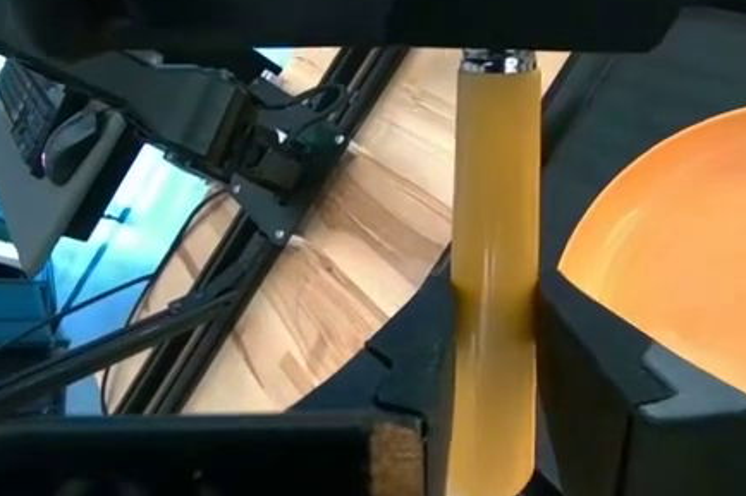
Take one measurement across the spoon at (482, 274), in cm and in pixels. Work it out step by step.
Actual size ≈ 1.6 cm
Edges: (450, 274), (538, 276)
Size in pixels = sqrt((538 - 450)^2 + (276 - 274)^2) = 88 px
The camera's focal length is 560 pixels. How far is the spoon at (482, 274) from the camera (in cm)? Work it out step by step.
Depth = focal length * actual size / size in pixels = 560 * 1.6 / 88 = 10.2 cm
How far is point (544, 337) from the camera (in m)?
0.090
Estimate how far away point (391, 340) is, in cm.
7.5
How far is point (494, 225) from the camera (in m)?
0.096
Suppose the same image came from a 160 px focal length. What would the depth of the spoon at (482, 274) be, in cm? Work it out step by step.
Depth = focal length * actual size / size in pixels = 160 * 1.6 / 88 = 2.9 cm
